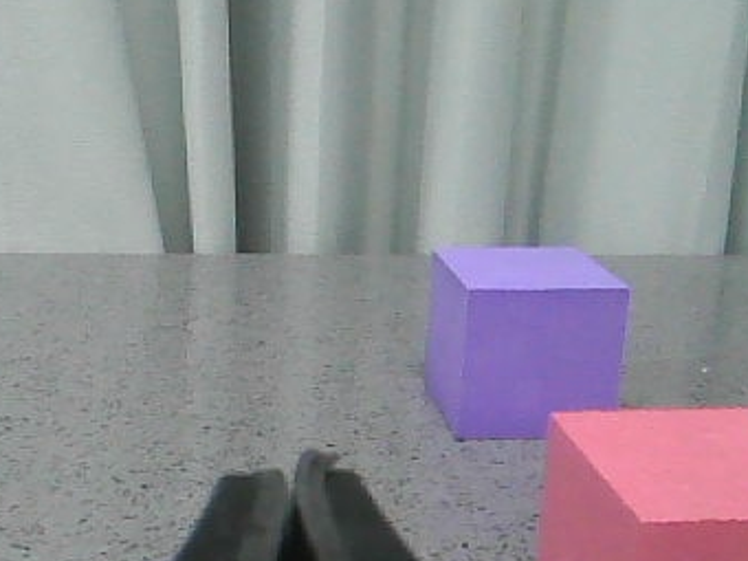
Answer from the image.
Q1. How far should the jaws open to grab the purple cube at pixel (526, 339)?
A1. 8.0 cm

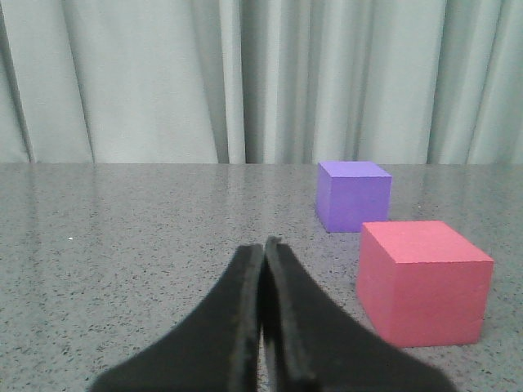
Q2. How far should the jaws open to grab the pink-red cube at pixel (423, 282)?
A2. 8.6 cm

